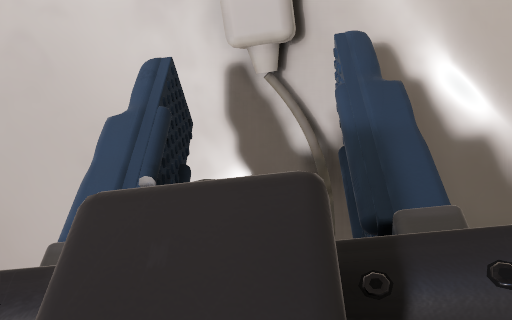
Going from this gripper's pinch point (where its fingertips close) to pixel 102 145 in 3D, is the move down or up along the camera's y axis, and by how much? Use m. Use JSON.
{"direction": "down", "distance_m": 0.022}

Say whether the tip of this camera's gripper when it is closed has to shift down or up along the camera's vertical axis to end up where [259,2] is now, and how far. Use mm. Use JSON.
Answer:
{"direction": "up", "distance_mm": 35}

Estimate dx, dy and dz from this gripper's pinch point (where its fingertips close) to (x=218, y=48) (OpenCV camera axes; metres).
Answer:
(-0.017, -0.023, 0.052)

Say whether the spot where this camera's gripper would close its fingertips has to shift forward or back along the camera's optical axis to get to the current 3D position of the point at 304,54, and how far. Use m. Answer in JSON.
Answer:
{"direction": "forward", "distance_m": 0.049}

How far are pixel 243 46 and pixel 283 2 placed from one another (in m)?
0.023

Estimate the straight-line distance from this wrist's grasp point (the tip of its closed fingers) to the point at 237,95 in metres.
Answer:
0.056

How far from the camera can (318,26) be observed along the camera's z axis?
202mm

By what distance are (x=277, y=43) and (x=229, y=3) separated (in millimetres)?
25

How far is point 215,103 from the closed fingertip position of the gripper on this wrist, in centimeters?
6.0

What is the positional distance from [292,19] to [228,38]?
2.6 cm

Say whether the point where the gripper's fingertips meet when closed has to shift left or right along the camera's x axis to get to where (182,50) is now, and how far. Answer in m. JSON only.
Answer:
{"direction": "left", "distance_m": 0.033}

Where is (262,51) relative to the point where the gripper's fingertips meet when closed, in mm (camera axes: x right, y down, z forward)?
(2, -18, 34)

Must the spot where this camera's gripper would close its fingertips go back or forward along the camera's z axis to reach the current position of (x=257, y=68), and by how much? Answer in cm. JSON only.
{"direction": "forward", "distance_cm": 3.8}

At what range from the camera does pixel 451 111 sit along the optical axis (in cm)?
19.6

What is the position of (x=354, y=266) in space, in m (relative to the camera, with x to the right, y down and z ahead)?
(0.015, 0.016, 0.071)

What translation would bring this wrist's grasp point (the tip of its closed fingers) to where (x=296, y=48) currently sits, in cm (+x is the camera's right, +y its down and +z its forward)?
(1.7, -2.3, 4.9)

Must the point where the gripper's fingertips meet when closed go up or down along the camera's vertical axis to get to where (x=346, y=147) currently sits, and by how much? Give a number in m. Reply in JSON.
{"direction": "down", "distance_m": 0.023}

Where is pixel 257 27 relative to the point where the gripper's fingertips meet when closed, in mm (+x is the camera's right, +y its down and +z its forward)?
(0, -26, 27)

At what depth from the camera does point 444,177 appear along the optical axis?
19.6cm

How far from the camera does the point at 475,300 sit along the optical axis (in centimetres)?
6.4
